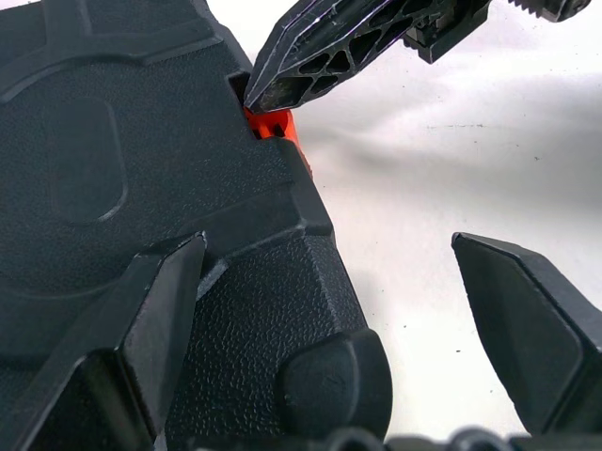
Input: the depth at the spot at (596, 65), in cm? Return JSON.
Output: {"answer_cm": 21.7}
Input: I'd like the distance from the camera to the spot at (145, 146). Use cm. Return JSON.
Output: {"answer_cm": 12.6}
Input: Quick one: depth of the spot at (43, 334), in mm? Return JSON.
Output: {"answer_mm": 95}
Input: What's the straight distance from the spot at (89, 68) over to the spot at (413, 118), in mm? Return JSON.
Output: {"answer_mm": 153}
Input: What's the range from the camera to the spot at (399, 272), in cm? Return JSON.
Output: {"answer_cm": 15.3}
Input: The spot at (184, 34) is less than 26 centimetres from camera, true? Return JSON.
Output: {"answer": true}
